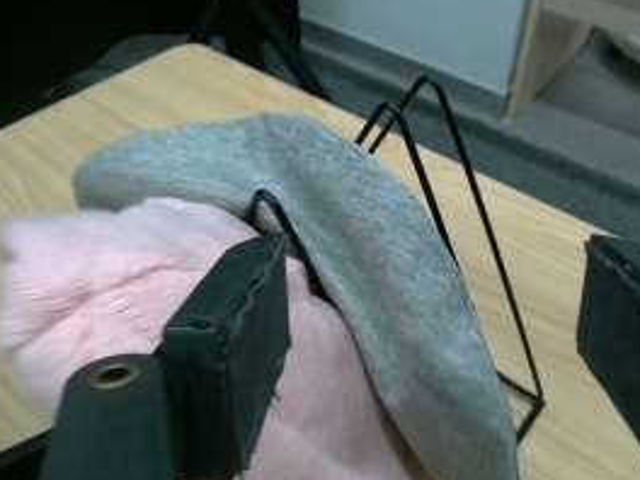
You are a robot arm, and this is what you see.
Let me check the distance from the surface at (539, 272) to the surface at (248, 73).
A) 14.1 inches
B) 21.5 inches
A)
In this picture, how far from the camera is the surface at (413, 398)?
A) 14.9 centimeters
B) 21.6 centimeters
A)
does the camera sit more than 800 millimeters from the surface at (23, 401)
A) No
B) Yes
A)
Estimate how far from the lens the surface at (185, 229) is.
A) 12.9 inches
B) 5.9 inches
B)
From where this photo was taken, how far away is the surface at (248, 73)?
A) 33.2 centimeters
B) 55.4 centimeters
B)
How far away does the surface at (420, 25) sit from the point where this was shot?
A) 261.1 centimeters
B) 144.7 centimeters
B)
